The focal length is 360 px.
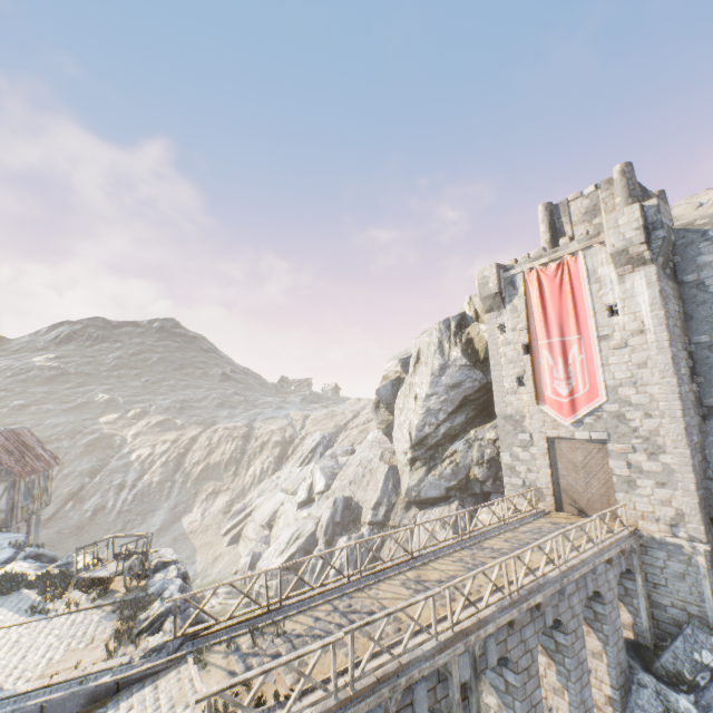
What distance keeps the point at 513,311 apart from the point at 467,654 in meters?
17.6

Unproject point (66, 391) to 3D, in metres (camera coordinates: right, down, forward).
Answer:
(-64.36, 7.78, 79.06)

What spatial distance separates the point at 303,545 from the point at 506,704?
22405 mm

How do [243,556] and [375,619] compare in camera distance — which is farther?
[243,556]

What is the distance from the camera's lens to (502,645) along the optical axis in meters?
10.6

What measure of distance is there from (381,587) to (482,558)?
450 cm

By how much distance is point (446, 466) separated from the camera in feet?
84.5

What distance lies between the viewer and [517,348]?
2144 cm

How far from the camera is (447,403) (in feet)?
85.8

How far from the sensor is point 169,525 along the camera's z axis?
4359 cm

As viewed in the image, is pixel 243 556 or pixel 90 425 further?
pixel 90 425

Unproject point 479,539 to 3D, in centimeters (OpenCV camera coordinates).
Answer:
(544, 810, 1575)

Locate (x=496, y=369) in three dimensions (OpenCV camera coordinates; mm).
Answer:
(8843, 810, 22547)

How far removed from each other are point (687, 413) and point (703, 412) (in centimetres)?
237

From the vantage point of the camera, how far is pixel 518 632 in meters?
11.1

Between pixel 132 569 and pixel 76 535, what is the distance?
3801cm

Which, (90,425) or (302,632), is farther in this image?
(90,425)

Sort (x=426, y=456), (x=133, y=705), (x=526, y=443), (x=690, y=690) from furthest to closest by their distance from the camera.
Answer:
1. (x=426, y=456)
2. (x=526, y=443)
3. (x=690, y=690)
4. (x=133, y=705)

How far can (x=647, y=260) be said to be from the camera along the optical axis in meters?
16.2

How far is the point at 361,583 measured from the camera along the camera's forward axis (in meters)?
12.5

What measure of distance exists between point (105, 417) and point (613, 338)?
3260 inches

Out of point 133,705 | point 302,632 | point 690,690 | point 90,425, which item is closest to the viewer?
point 133,705

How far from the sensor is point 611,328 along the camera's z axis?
17.4 metres
